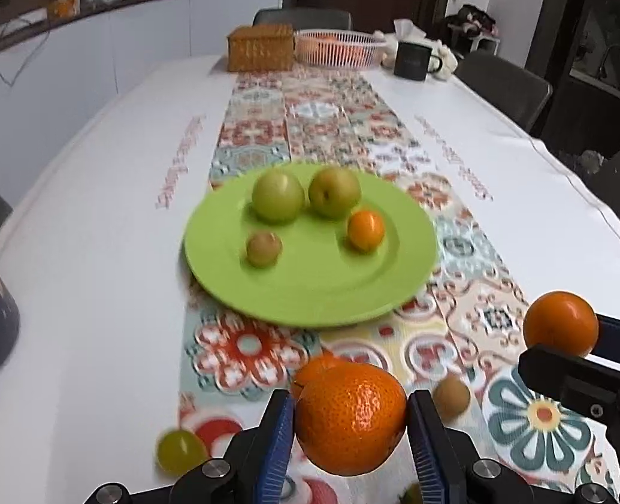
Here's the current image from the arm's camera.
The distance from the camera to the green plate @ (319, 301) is 0.26 metres.
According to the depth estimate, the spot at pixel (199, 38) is 1.58 metres from the camera.
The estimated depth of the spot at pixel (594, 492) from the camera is 0.05 metres.
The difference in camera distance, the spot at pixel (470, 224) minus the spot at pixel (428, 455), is 0.29 metres.
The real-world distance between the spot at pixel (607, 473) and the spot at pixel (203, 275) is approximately 0.34 metres.
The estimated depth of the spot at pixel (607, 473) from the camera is 0.16 metres.
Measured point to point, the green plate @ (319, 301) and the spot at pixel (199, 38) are 1.84 metres apart.
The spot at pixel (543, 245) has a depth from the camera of 0.35 metres.
